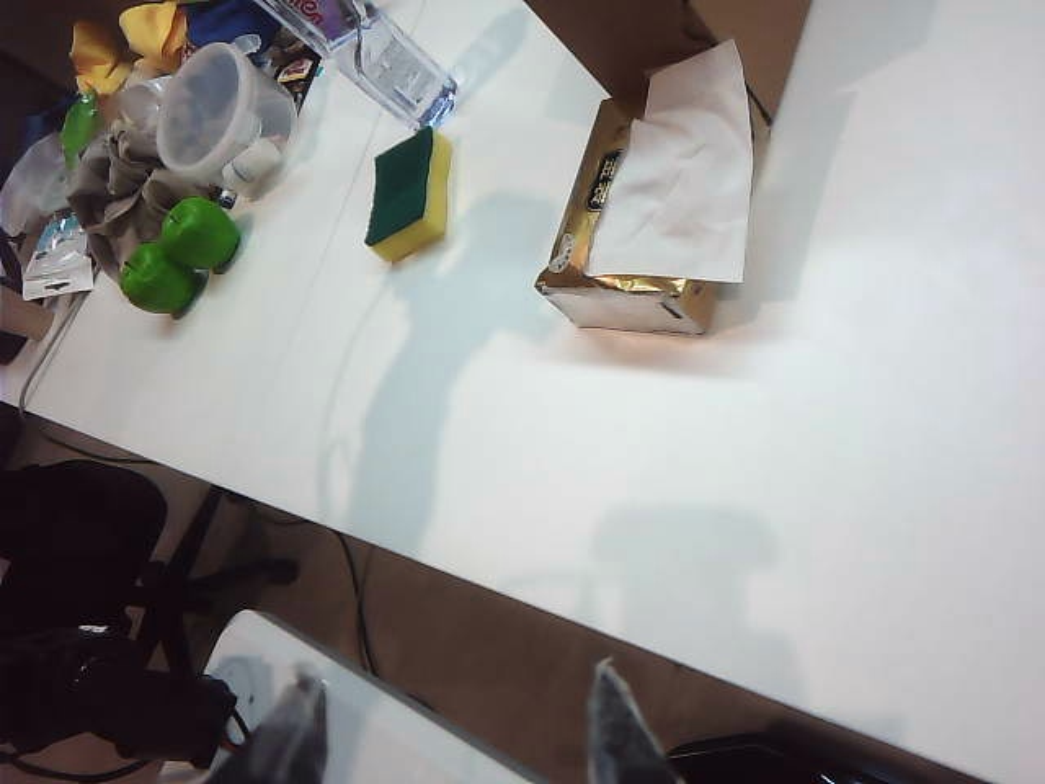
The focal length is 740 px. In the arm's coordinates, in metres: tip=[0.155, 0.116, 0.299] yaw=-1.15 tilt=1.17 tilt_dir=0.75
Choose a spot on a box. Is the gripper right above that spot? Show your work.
Box: at (622, 40)
Spot straight below the gripper: (944, 770)
Offset right in the image ≈ -0.064 m
Offset up in the image ≈ 0.366 m
Image right, in the arm's axes = (cos(yaw), sin(yaw)) = (cos(-1.15), sin(-1.15)) = (0.408, -0.913)
Image up, in the arm's axes = (-sin(yaw), cos(yaw)) = (0.913, 0.408)
Move = offset right × image right + offset up × image up = -0.064 × (0.408, -0.913) + 0.366 × (0.913, 0.408) = (0.308, 0.208) m
Target = tip + move = (0.155, 0.116) + (0.308, 0.208) = (0.463, 0.324) m
Distance to move = √(0.308² + 0.208²) = 0.372 m
Lined up (within 0.02 m)? 0.372 ≥ 0.02, so no
